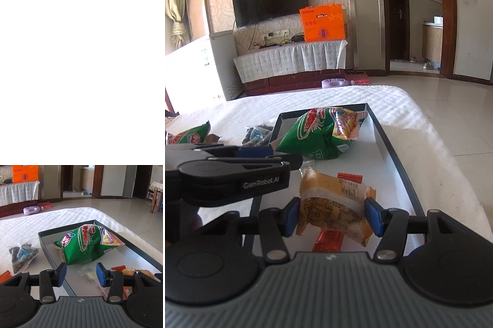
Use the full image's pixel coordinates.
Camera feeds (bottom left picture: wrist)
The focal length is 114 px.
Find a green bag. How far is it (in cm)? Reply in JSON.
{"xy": [83, 245], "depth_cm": 19.9}
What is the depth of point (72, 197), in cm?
254.8
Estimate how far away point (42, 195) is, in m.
2.00
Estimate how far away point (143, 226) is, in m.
1.56
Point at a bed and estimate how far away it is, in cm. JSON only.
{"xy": [6, 228], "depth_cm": 34.3}
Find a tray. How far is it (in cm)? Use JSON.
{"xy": [140, 252], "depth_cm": 22.7}
